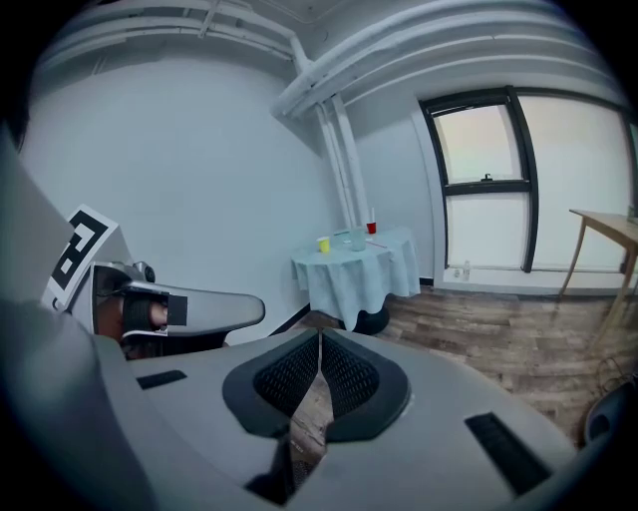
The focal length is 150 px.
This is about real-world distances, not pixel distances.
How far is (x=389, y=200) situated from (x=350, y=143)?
61.7 centimetres

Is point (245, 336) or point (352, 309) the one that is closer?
point (352, 309)

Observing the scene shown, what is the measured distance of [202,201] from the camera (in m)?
0.79

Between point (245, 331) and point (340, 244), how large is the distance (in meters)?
0.97

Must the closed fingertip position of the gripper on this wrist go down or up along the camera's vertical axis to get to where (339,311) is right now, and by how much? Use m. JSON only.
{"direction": "down", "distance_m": 0.246}

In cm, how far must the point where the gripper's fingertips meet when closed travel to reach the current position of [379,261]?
60.4

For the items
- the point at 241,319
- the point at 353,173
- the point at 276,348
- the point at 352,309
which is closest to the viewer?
the point at 276,348

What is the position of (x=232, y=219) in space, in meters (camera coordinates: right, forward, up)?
(-0.601, 0.944, 0.244)

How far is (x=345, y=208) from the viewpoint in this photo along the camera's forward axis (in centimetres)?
139.8

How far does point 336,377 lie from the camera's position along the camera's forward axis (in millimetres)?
77

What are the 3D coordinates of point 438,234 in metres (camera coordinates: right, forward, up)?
(1.032, 1.112, 0.177)

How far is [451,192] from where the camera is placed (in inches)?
43.20

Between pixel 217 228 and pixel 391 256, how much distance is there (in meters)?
1.04

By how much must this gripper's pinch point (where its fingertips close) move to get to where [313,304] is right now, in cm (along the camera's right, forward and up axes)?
(-2.6, 67.4, -21.7)

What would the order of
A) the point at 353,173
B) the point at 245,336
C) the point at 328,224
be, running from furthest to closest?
the point at 328,224 > the point at 353,173 > the point at 245,336

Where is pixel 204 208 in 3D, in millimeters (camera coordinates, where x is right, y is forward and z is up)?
(-728, 799, 293)

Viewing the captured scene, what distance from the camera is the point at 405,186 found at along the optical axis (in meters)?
1.15

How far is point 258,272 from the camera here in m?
1.11

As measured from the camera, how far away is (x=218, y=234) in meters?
0.88

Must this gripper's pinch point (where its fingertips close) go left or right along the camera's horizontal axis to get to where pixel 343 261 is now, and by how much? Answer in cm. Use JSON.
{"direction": "right", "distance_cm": 11.0}

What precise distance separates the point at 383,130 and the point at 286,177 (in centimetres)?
97.3

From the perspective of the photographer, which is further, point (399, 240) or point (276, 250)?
point (276, 250)

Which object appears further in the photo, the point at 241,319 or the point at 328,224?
the point at 328,224

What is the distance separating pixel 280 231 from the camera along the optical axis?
1.24 meters

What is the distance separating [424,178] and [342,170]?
71.4cm

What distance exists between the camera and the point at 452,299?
1050mm

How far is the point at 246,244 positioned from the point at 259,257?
147 millimetres
